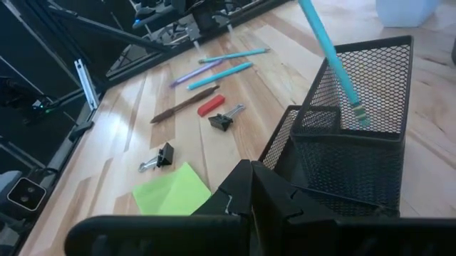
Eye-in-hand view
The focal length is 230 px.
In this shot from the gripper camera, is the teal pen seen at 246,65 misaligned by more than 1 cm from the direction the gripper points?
yes

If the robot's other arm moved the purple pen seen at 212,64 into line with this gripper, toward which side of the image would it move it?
right

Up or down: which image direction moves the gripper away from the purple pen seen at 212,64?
down

